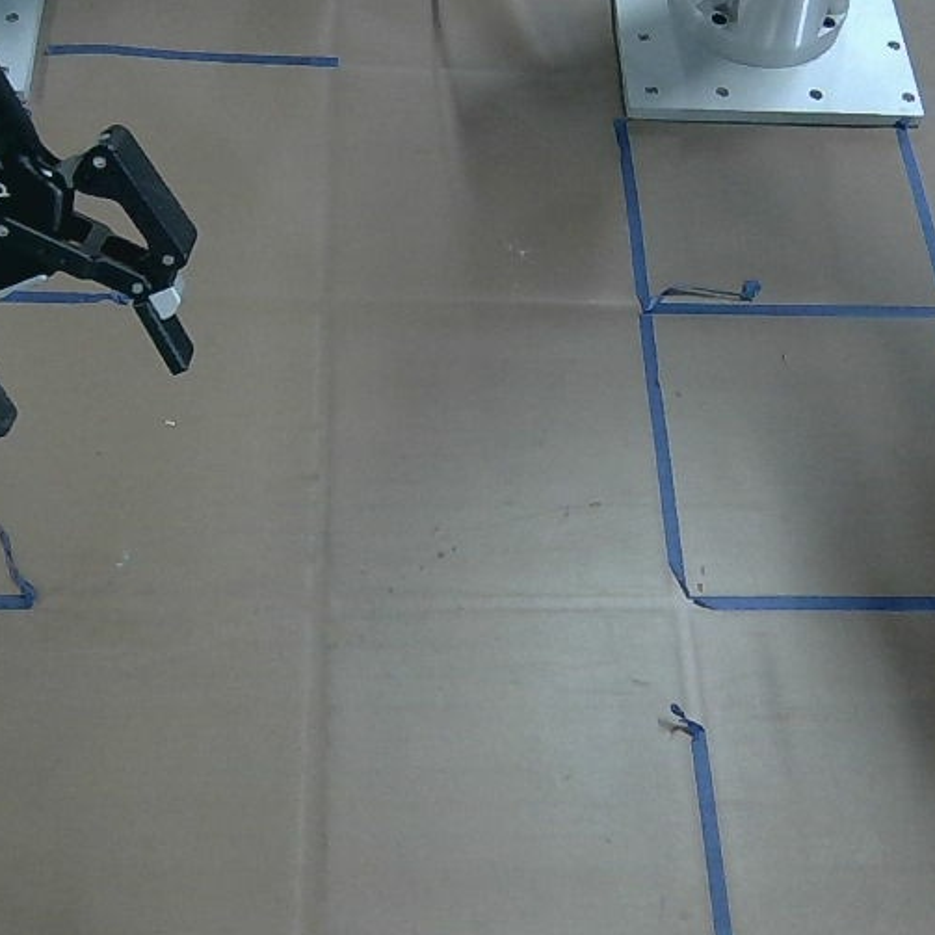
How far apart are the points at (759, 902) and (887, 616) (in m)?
0.213
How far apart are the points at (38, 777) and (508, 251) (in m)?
0.506
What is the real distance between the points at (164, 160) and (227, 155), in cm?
5.0
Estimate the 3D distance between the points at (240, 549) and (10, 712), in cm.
17.7
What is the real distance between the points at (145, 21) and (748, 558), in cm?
66.5
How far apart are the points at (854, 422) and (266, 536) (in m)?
0.432
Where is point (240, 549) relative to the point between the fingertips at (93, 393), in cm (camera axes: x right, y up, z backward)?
2.4, -10.1, -29.3
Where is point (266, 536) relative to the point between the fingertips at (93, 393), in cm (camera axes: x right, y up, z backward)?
4.1, -9.3, -29.8
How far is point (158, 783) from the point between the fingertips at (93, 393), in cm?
31.9
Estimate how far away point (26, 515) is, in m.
0.874
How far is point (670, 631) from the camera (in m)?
0.858
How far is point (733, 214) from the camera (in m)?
1.034
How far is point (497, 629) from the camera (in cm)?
84.9
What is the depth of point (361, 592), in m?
0.860
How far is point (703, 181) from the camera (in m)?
1.047
